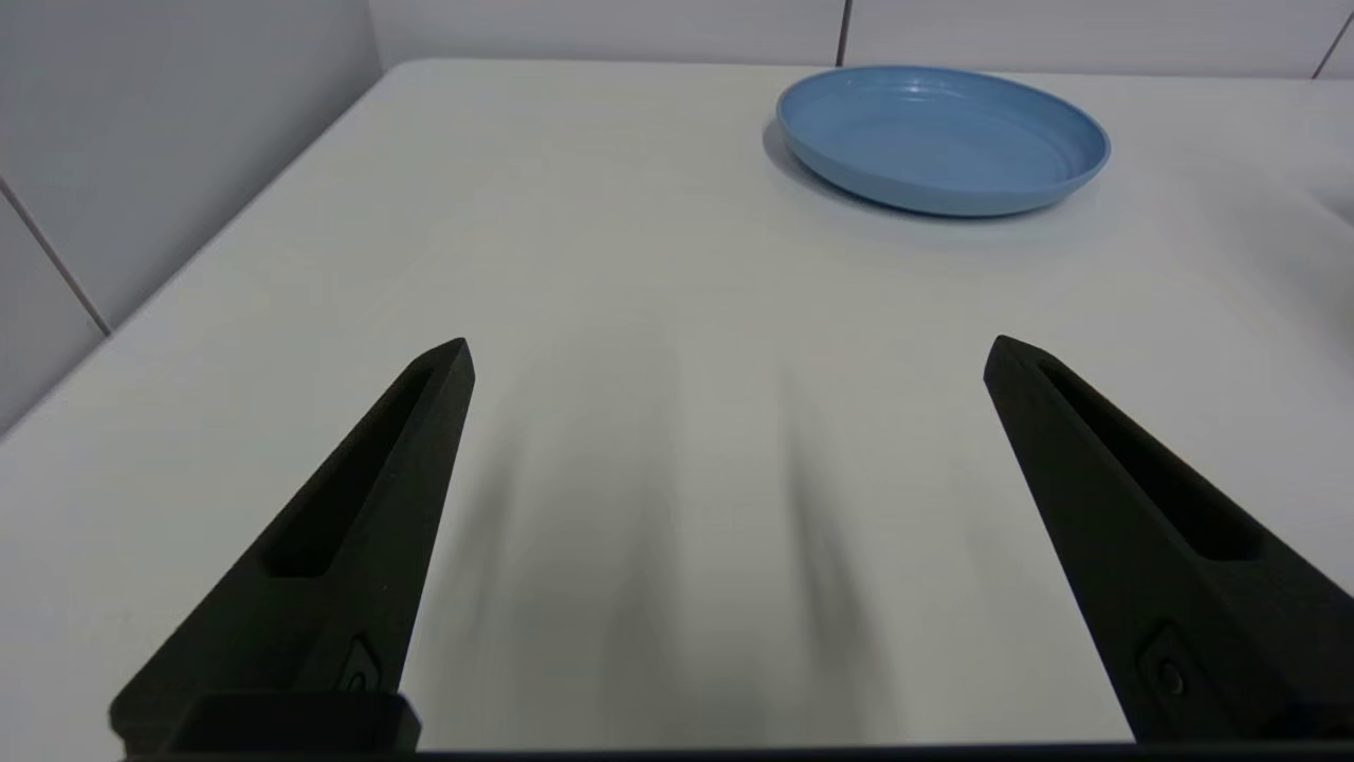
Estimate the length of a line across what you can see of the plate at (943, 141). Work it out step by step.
Real size ≈ 19.3 cm
Edges: (780, 123), (1106, 160)
Apparent size = sqrt((1106 - 780)^2 + (160 - 123)^2) = 328 px
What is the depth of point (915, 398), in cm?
27.2
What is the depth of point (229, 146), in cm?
38.1
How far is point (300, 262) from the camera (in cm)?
33.8
